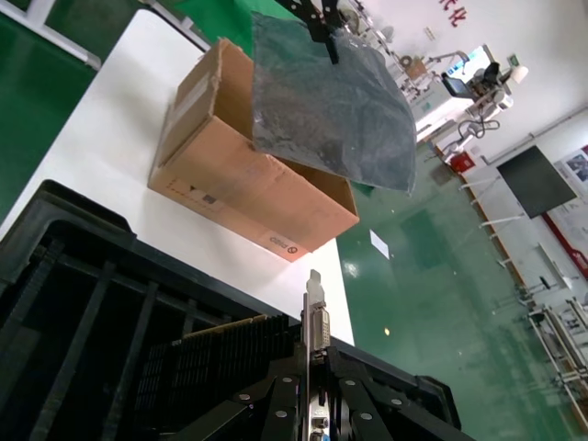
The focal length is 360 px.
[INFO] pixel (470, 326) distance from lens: 3.657 metres
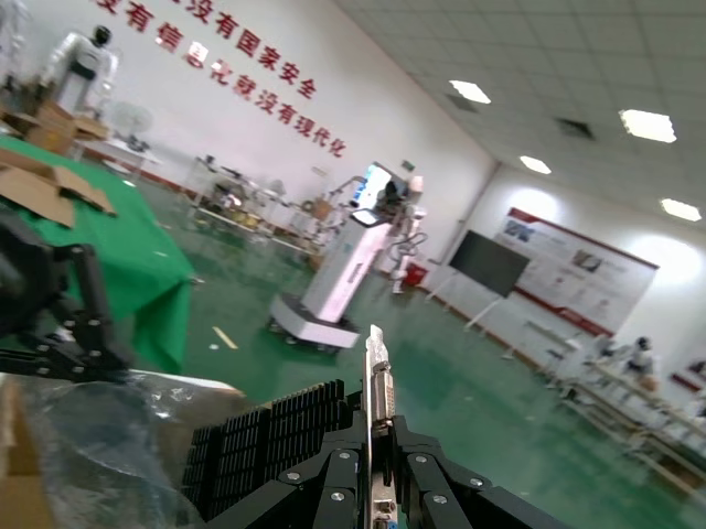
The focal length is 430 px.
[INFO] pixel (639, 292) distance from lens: 6.463 metres
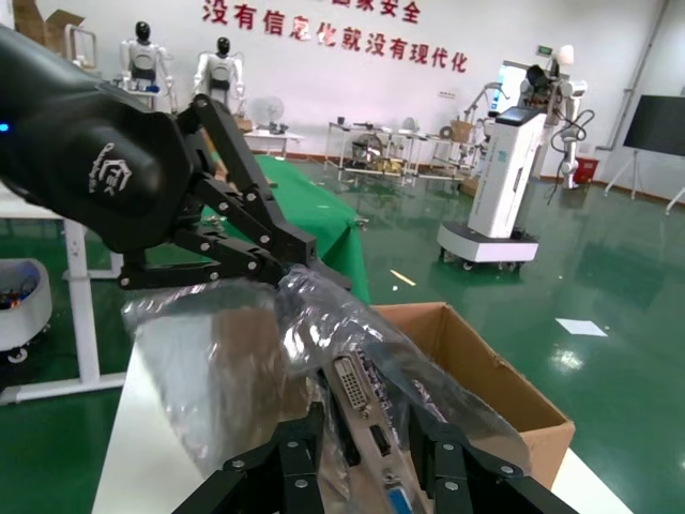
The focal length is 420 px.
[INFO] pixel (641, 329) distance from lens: 2.621 metres
